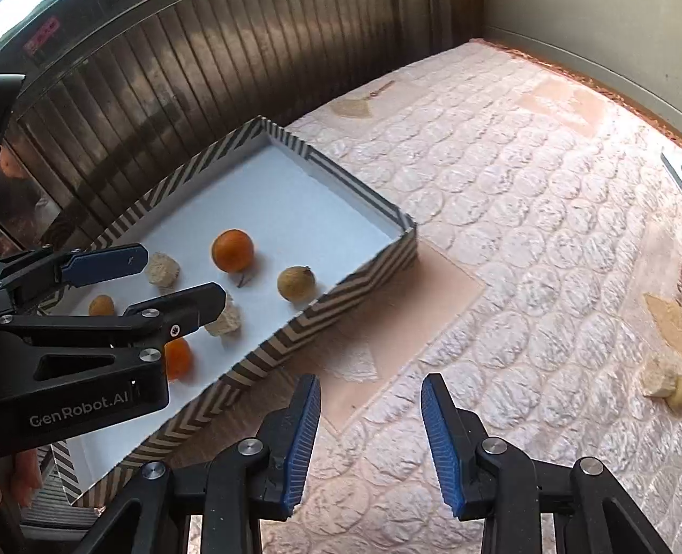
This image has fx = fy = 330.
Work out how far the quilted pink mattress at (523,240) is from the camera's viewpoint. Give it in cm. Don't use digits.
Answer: Twenty-two centimetres
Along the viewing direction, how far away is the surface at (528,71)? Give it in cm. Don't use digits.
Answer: Thirty-six centimetres
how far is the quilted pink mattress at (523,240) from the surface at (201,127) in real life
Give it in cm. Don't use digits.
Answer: Forty-one centimetres
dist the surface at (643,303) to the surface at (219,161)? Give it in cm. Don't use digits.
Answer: Forty-one centimetres
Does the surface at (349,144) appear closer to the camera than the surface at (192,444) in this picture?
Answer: No
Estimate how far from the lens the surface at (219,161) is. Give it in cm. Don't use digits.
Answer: Thirty-two centimetres
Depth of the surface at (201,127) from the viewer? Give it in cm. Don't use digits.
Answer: Thirty-nine centimetres
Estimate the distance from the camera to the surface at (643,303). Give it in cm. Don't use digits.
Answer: Seventeen centimetres
